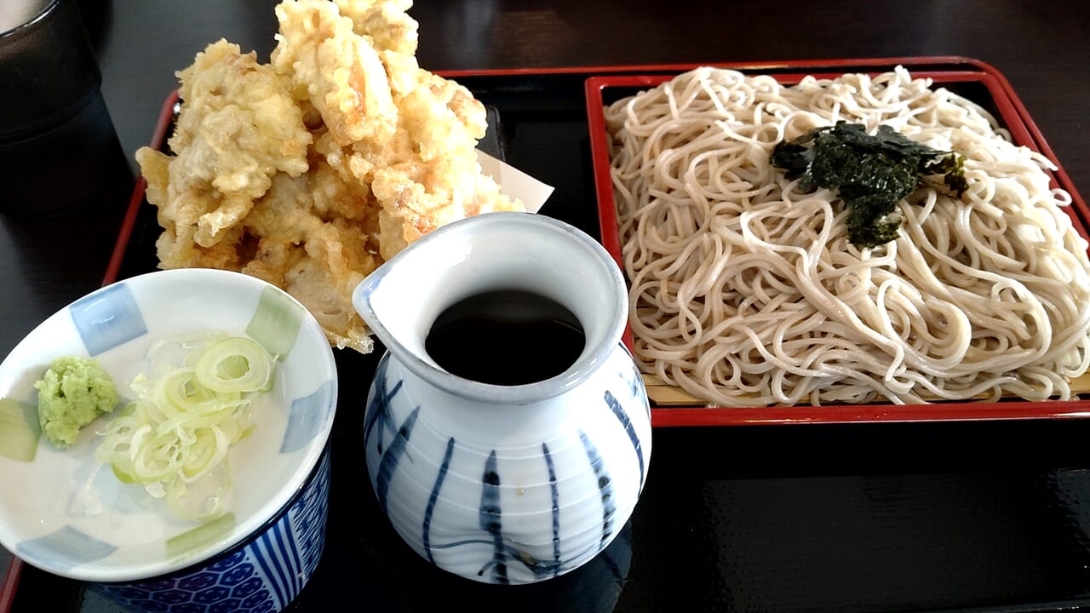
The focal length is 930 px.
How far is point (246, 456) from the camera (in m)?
0.234
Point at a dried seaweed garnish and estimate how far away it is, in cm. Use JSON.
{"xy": [868, 174], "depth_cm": 33.8}
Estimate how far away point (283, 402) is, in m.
0.241
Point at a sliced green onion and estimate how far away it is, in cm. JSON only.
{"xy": [189, 421], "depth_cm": 23.0}
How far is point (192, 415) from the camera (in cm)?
23.2
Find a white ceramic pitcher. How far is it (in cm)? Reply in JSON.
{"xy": [504, 435], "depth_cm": 20.9}
